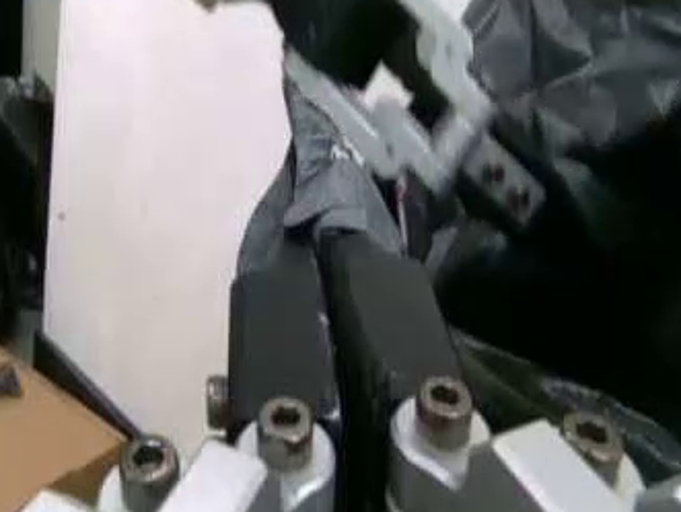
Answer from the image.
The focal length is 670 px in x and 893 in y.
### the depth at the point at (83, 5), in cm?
Its depth is about 70.4cm.

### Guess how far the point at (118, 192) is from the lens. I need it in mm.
It's about 684mm away.

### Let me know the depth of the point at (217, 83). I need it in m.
Somewhere near 0.579m.

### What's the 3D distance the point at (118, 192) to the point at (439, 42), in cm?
I'd say 57.0cm.

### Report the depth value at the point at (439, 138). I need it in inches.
It's roughly 7.5in from the lens.

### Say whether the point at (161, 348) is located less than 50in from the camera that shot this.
yes

